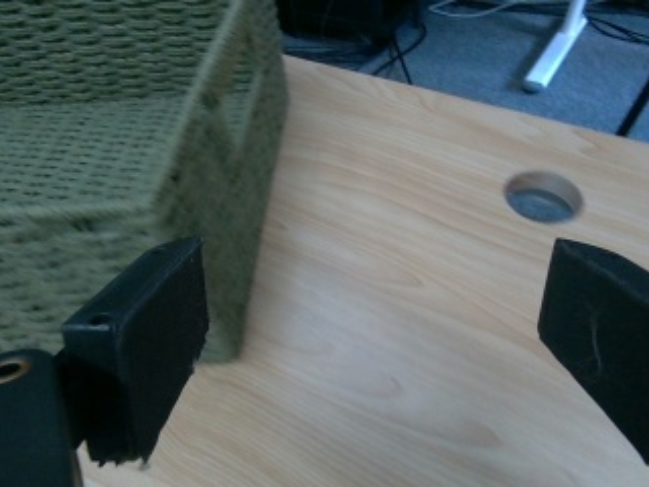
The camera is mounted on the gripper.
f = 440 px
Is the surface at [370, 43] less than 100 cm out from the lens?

No.

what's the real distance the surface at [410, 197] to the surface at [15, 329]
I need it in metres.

Straight line: 0.238 m.

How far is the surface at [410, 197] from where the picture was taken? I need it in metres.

The surface at [410, 197] sits about 0.300 m away.

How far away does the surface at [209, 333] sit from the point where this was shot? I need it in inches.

Maybe 8.5 in.

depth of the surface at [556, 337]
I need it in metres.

0.094 m or so.

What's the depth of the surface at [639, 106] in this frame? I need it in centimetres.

It's about 82.0 cm away.

